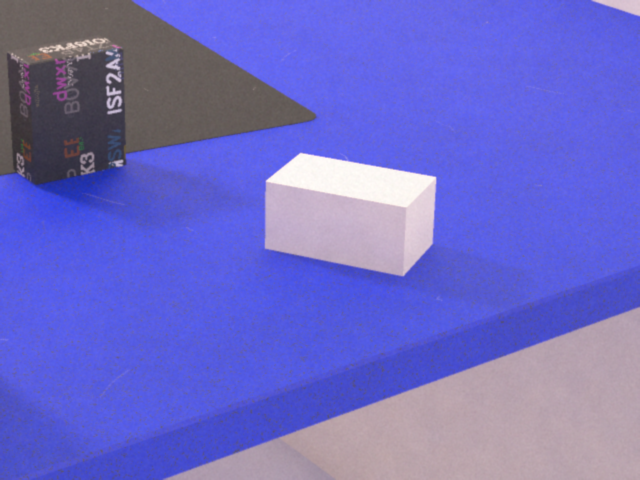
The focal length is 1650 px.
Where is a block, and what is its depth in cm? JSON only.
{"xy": [350, 213], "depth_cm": 95.6}
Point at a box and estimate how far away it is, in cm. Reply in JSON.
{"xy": [67, 109], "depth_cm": 106.1}
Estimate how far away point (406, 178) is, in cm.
97.9
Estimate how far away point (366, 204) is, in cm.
94.9
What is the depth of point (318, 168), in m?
0.99
